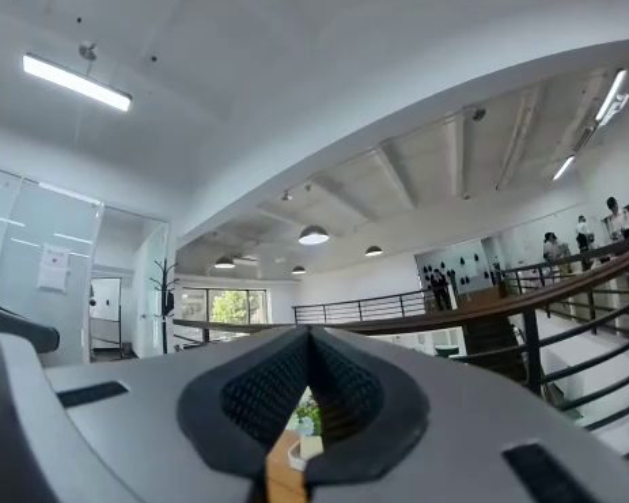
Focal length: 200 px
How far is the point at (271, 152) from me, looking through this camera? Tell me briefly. The camera is separated from the point at (271, 152) by 183.1 cm.
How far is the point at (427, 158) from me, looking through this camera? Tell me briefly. The camera is separated from the point at (427, 158) by 434.0 cm.
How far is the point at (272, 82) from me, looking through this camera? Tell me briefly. The camera is separated from the point at (272, 82) by 212.6 cm.
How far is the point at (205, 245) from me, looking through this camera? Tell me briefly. The camera is separated from the point at (205, 245) by 668.1 cm.
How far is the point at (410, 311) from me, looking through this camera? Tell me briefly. The camera is separated from the point at (410, 311) by 684.6 cm.
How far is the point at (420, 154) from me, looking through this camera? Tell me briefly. The camera is separated from the point at (420, 154) by 418.3 cm.
